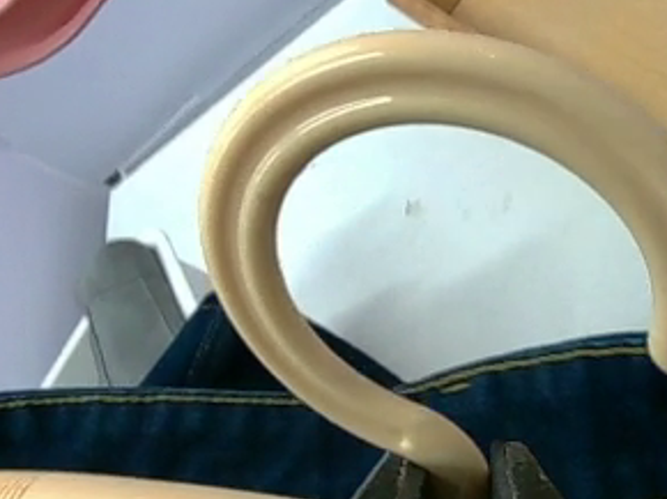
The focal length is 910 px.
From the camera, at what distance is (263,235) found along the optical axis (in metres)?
0.115

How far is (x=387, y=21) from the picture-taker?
2.600 ft

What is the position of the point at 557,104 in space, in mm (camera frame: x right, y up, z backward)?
(24, 15, -95)

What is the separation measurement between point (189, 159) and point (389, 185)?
35.4 cm

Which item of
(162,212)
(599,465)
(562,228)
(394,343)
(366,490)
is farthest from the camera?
(162,212)

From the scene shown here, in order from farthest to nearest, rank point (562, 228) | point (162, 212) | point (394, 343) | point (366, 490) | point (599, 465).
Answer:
point (162, 212) → point (394, 343) → point (562, 228) → point (599, 465) → point (366, 490)

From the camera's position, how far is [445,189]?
2.171ft

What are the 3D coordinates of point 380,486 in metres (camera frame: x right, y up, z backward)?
(0.006, -0.031, -0.118)

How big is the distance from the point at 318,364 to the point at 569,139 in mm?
49

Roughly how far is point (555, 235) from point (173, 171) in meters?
0.561

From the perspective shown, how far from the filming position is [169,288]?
0.552m

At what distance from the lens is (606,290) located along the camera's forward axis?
51.9 centimetres

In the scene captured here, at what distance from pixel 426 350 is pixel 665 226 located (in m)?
0.525

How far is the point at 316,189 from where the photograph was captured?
2.597 feet

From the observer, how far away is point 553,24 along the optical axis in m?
0.620

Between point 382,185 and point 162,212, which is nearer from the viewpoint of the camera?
point 382,185

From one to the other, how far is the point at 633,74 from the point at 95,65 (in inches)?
25.02

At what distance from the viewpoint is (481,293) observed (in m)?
0.596

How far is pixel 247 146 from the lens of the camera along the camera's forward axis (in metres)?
0.107

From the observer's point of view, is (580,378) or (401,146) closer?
(580,378)

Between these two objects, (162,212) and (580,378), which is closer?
(580,378)

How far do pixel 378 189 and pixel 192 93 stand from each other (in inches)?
15.52

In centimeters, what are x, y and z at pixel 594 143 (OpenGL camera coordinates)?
(2.8, 1.1, -9.6)
